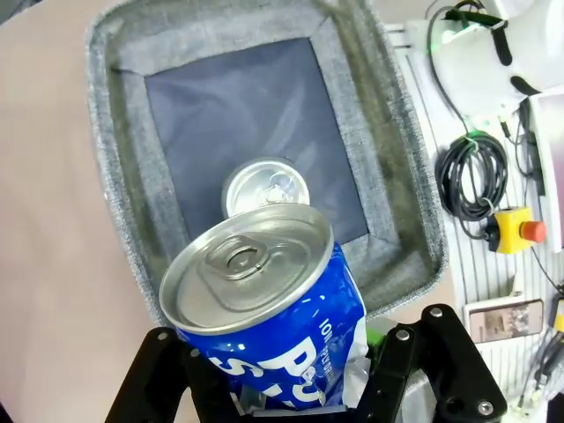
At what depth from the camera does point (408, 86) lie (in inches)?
18.05

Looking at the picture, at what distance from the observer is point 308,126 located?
0.940ft

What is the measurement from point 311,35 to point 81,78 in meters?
0.230

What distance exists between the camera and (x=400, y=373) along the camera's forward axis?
0.082 m

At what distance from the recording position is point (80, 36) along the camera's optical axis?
0.793 feet

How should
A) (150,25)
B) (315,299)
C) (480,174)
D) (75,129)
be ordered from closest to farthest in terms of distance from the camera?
(315,299), (150,25), (75,129), (480,174)

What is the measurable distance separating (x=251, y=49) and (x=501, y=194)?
1.562ft

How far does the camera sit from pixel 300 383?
86 millimetres

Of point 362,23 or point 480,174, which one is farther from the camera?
point 480,174

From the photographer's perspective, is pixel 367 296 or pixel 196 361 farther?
pixel 367 296

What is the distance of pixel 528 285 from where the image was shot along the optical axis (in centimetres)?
53.0

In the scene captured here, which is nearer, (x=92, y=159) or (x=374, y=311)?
(x=374, y=311)

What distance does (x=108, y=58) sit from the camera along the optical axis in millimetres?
201

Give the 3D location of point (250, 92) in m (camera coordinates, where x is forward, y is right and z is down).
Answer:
(0.275, -0.031, -0.113)

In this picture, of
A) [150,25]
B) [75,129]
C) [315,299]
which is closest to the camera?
[315,299]

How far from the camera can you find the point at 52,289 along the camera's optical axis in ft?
0.829

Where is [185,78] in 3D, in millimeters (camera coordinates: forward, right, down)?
(261, -89, -125)

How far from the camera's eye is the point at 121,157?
20.3cm

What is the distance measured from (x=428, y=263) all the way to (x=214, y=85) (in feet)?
0.798

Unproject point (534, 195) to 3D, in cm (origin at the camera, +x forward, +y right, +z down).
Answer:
(51.4, 51.4, -4.5)

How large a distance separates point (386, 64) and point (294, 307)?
211 mm

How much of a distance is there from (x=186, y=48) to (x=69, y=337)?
0.306m

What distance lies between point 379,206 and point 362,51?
14.6 cm
